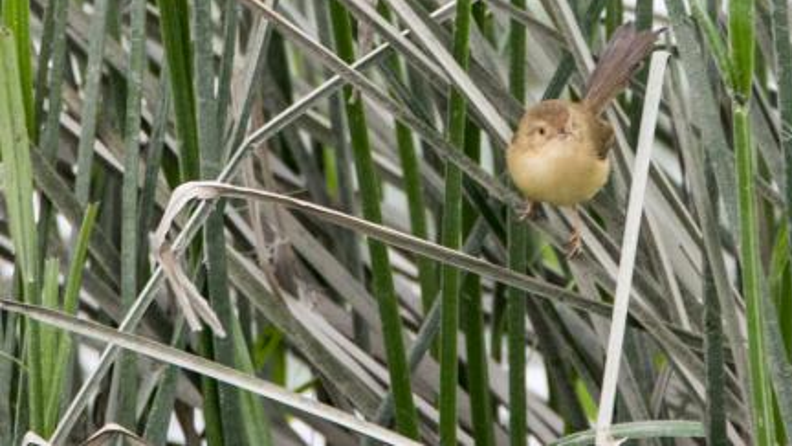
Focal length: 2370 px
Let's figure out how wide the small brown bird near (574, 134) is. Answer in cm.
3.9
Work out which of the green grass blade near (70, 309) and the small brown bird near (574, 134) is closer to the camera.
green grass blade
